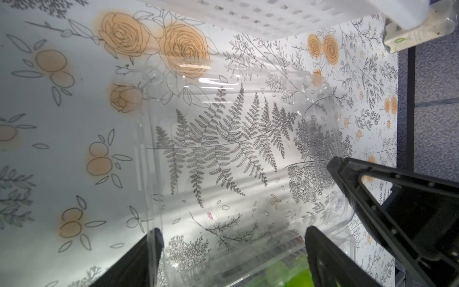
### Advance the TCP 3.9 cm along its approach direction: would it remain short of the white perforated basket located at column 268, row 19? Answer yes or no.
yes

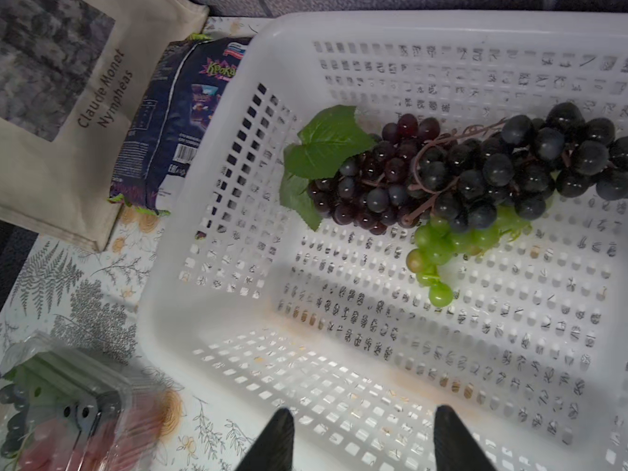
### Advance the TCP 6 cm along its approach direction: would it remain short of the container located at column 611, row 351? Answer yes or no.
yes

